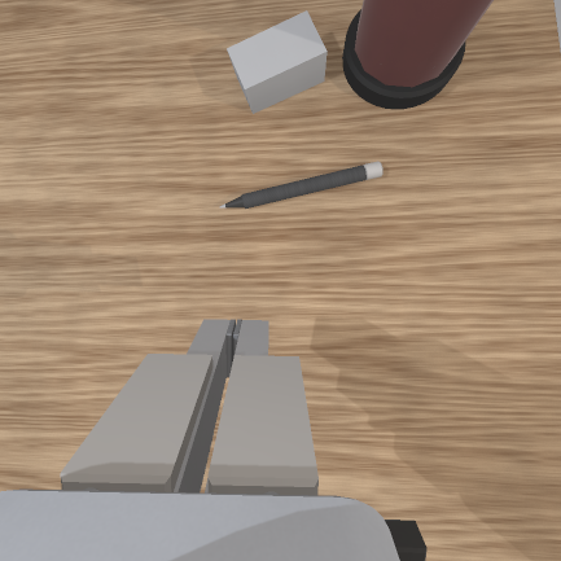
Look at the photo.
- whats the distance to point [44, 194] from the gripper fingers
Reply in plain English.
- The straight-line distance between the gripper tips and point [44, 194] is 0.243 meters.
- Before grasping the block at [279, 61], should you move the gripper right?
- yes
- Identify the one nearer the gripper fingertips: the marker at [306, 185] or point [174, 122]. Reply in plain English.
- Measured against the marker at [306, 185] and point [174, 122], the gripper tips sit closer to the marker at [306, 185].
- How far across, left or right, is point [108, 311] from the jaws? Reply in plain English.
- Laterally, point [108, 311] lies away from the gripper tips by 0.120 meters left.
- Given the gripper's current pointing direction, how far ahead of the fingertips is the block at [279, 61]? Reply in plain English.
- The remaining forward travel before the fingers are even with the block at [279, 61] is 0.106 meters.
